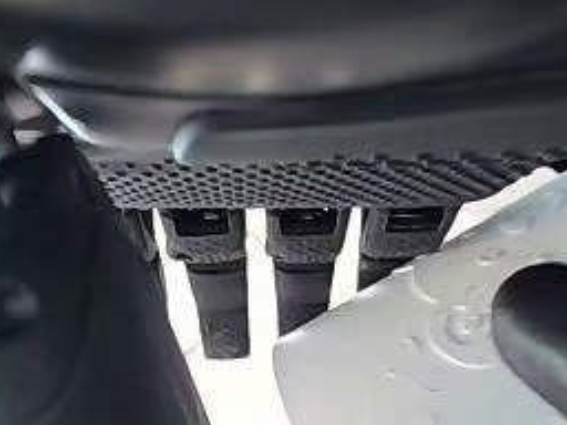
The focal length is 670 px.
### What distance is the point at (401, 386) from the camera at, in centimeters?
12.8 centimeters.

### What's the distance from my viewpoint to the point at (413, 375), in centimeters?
The depth is 12.8 centimeters.

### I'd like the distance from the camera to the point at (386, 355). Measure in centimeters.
The point at (386, 355) sits about 13.1 centimeters away.

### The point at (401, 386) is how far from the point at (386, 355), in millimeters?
Straight line: 7 millimeters.

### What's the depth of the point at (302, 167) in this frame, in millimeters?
The depth is 77 millimeters.

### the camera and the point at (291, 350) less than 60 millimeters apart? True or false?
False

